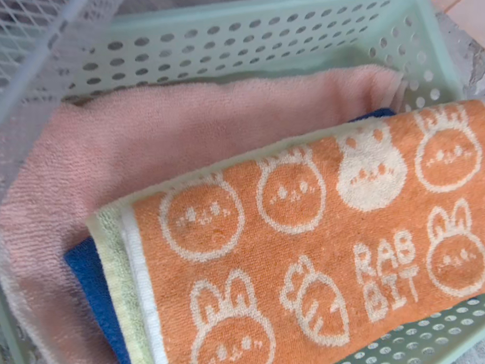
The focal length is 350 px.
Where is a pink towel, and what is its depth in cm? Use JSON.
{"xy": [147, 128], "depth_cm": 23.9}
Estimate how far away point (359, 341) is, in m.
0.238
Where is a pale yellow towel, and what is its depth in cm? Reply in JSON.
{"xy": [129, 297], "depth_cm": 19.0}
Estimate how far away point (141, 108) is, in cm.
23.8
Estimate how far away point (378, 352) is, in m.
0.281
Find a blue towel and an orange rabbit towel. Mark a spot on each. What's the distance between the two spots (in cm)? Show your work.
Blue towel: pixel (97, 292), depth ≈ 20.0 cm
Orange rabbit towel: pixel (316, 259), depth ≈ 23.2 cm
Offset in the image plane ≈ 12.7 cm
Depth offset = 23.2 − 20.0 = 3.2 cm
Straight-line distance = √(offset in the image plane² + depth offset²) = √(12.7² + 3.2²) = 13.1 cm
